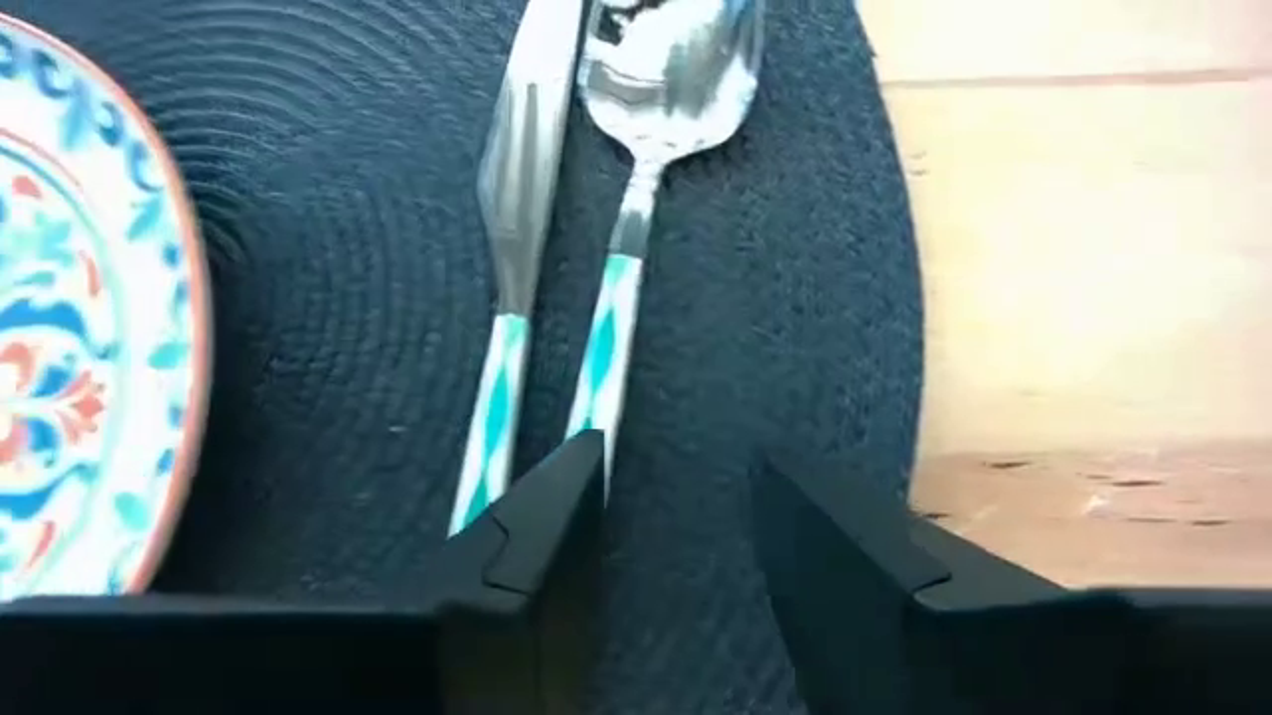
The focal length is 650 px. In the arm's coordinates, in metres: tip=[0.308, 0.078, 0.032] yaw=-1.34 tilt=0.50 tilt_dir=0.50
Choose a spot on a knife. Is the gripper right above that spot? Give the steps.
Knife: pixel (531, 108)
Spot straight below the gripper: (702, 459)
Gap right in the picture ≈ -0.040 m
Gap up in the picture ≈ 0.084 m
Picture right, in the arm's axes = (cos(yaw), sin(yaw)) = (cos(-1.34), sin(-1.34)) = (0.229, -0.973)
Picture up, in the arm's axes = (-sin(yaw), cos(yaw)) = (0.973, 0.229)
Move = gap right × picture right + gap up × picture up = -0.040 × (0.229, -0.973) + 0.084 × (0.973, 0.229) = (0.073, 0.058) m
Goal = tip + move = (0.308, 0.078) + (0.073, 0.058) = (0.381, 0.136) m
Length of the move = √(0.073² + 0.058²) = 0.093 m
Lined up (within 0.02 m)? 0.093 ≥ 0.02, so no
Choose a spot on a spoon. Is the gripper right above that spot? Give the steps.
Spoon: pixel (668, 62)
Spot straight below the gripper: (702, 459)
Gap right in the picture ≈ -0.007 m
Gap up in the picture ≈ 0.094 m
Picture right, in the arm's axes = (cos(yaw), sin(yaw)) = (cos(-1.34), sin(-1.34)) = (0.229, -0.973)
Picture up, in the arm's axes = (-sin(yaw), cos(yaw)) = (0.973, 0.229)
Move = gap right × picture right + gap up × picture up = -0.007 × (0.229, -0.973) + 0.094 × (0.973, 0.229) = (0.090, 0.028) m
Goal = tip + move = (0.308, 0.078) + (0.090, 0.028) = (0.398, 0.106) m
Length of the move = √(0.090² + 0.028²) = 0.094 m
Lined up (within 0.02 m)? 0.094 ≥ 0.02, so no
